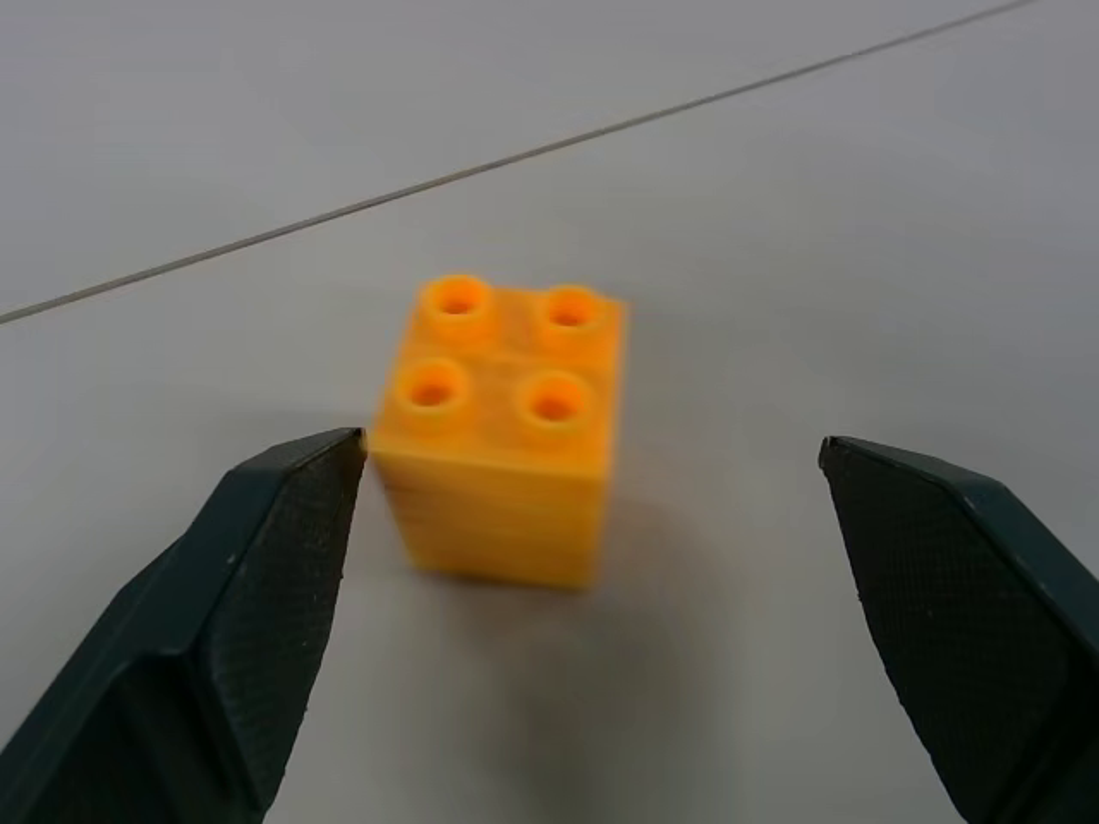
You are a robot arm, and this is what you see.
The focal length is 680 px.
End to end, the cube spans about forty-seven millimetres.
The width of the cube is thirty-three millimetres.
